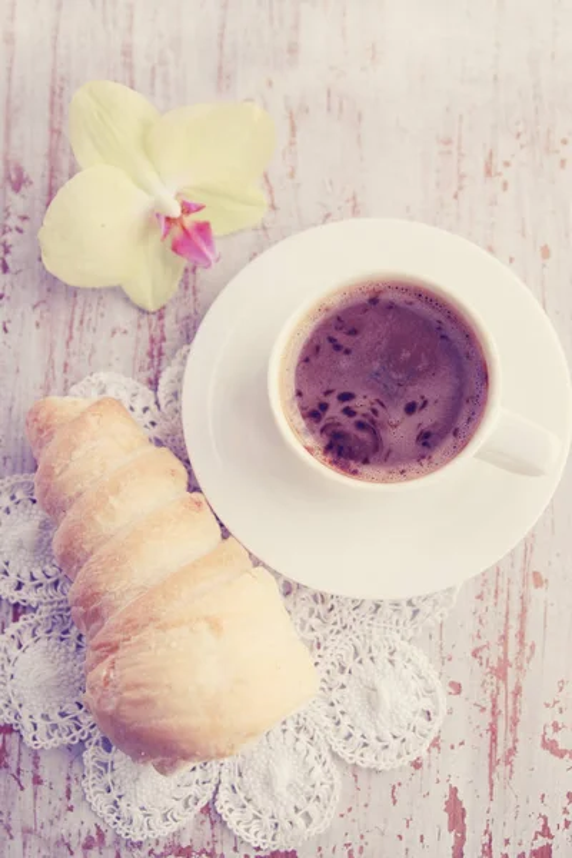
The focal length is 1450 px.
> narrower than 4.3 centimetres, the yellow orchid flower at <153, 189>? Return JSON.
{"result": false}
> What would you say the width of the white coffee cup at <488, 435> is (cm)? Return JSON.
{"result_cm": 6.2}
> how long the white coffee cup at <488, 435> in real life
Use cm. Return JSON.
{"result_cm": 9.5}
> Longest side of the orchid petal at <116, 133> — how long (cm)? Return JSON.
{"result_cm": 5.6}
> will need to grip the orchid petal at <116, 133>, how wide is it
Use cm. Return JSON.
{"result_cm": 3.3}
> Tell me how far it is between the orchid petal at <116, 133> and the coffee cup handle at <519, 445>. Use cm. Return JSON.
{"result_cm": 18.5}
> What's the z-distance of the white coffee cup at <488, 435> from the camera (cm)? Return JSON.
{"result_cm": 45.5}
